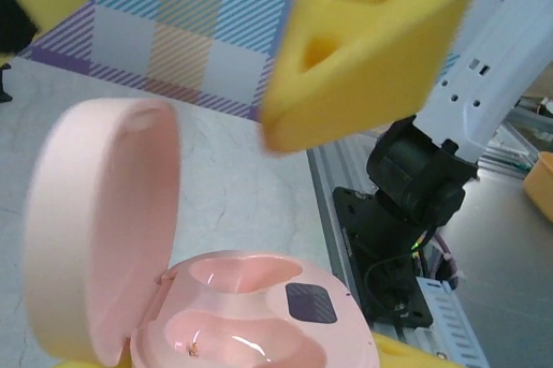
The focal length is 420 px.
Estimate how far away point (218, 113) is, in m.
0.62
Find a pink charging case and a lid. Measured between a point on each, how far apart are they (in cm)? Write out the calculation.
Pink charging case: at (251, 348), depth: about 6.5 cm
Lid: at (89, 197), depth: about 4.7 cm
Gap across the image: about 2.9 cm
Depth gap = 6.5 - 4.7 = 1.8 cm
Straight-line distance = sqrt(gap across the image^2 + depth gap^2) = sqrt(2.9^2 + 1.8^2) = 3.4 cm
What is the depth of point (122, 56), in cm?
65.3
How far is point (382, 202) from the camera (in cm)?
42.3
